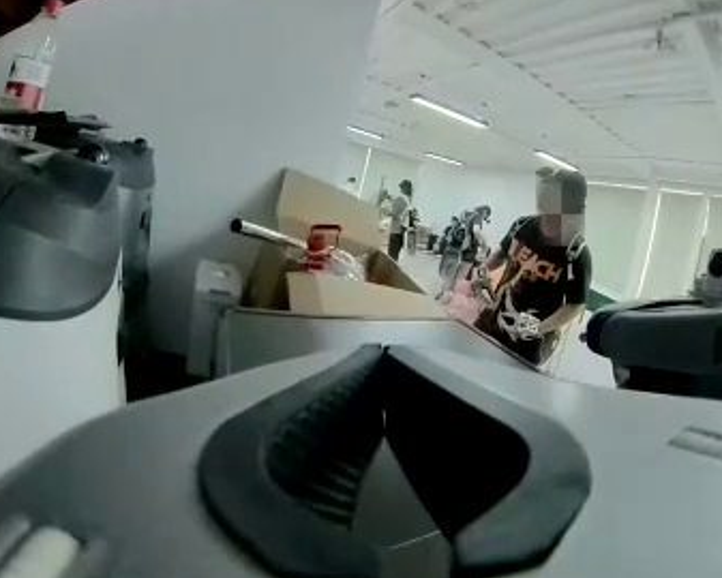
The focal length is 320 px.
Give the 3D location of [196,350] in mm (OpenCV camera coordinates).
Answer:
(-585, 240, 1142)

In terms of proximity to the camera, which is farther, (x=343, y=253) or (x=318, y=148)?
(x=318, y=148)

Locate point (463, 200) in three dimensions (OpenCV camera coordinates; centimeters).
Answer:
(193.5, -160.5, 569.5)

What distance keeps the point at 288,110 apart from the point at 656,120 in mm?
4148

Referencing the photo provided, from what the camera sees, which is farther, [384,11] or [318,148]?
[384,11]

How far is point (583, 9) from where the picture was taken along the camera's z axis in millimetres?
1357

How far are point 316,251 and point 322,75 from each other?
3.362 feet

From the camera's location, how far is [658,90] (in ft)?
6.461

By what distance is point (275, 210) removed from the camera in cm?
157.6

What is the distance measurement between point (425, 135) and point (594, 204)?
3.671 metres

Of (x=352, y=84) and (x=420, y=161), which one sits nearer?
(x=352, y=84)

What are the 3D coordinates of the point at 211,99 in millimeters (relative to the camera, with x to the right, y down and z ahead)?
(-701, -811, 1215)

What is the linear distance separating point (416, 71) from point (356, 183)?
2.613m

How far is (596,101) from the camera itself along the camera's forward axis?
8.839 feet

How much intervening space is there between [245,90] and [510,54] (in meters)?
2.668

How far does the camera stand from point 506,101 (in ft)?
11.327

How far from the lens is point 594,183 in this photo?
17.232 feet

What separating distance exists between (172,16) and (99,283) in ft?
4.683

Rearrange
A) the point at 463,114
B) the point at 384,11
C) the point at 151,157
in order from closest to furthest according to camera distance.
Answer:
the point at 151,157 → the point at 384,11 → the point at 463,114

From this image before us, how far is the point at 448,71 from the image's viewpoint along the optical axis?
10.025ft

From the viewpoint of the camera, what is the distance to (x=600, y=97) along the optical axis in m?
2.564

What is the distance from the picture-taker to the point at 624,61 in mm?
1757

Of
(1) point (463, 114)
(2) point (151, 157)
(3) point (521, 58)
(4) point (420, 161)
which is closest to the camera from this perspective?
(2) point (151, 157)
